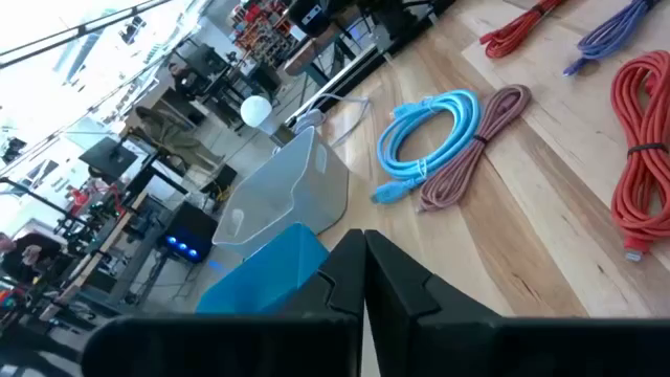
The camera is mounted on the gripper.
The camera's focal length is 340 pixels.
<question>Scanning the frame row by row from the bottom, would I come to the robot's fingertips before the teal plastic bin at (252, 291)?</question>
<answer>No.</answer>
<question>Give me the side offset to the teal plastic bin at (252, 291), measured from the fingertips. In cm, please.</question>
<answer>Looks like 11.7cm to the left.</answer>
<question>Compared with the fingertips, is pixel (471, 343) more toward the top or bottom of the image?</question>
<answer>Pixel (471, 343) is nearer the bottom of the image than the fingertips.</answer>
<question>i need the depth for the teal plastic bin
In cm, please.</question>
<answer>Approximately 42.3cm.</answer>
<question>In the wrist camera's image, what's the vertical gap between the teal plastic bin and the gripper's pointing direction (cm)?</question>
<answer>Jog 20.7cm down.</answer>
